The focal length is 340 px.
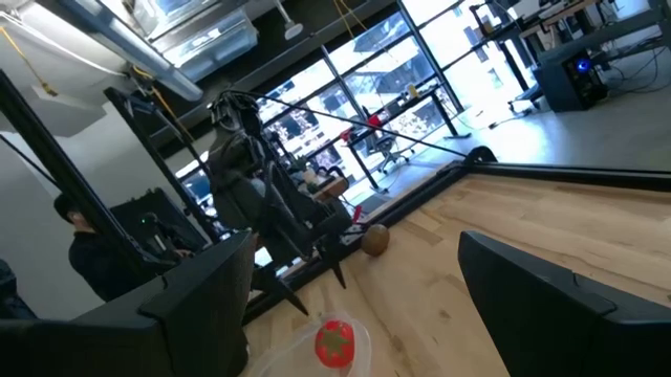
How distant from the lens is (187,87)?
3.48m

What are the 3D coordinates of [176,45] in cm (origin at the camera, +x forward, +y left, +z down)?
(321.1, 149.2, -133.7)

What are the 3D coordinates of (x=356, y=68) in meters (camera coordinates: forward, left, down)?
(4.163, -0.277, -1.442)

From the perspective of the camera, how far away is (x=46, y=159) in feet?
2.11

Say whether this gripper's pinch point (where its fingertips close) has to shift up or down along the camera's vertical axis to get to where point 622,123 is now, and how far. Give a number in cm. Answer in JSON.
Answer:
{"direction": "up", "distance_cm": 45.6}

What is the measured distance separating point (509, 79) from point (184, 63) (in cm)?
360.2

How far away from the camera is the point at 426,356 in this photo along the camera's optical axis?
36.6 cm

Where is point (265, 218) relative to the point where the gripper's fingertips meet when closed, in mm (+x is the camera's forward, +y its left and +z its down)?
(310, 94, 20)

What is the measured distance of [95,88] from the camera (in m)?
3.36

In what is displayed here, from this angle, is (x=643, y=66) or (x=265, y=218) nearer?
(x=265, y=218)

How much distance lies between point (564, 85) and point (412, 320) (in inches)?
133.12

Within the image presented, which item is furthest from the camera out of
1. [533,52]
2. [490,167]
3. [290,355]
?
[533,52]

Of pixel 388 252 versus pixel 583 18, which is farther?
pixel 583 18

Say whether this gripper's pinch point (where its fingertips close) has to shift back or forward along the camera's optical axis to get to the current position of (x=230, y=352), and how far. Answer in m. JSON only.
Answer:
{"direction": "back", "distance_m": 0.022}

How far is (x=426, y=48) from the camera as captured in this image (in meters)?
4.18

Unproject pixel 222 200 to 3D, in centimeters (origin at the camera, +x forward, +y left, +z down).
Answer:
(41.7, 13.6, 1.7)

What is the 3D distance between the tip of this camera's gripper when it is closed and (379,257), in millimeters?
571

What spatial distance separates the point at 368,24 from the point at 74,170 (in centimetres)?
406.4

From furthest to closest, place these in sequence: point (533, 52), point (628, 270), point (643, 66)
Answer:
point (533, 52), point (643, 66), point (628, 270)

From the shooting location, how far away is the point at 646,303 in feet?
0.21

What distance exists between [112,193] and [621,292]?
403.6 cm

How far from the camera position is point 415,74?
421.6 centimetres

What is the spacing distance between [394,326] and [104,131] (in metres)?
3.87

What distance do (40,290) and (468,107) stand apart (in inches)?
189.04

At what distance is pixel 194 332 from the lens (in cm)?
6.8

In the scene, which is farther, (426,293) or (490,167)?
(490,167)

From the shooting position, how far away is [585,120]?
2686 millimetres
